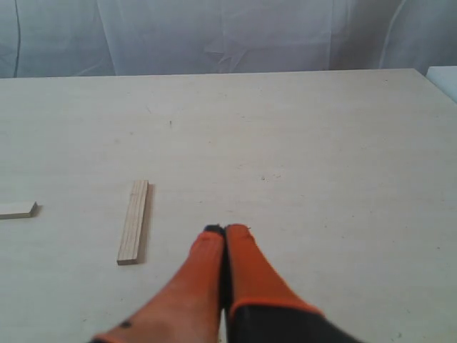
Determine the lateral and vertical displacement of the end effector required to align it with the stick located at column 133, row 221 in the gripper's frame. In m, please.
0.091 metres to the left, then 0.112 metres down.
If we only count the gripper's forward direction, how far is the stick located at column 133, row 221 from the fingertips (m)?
0.210 metres forward.
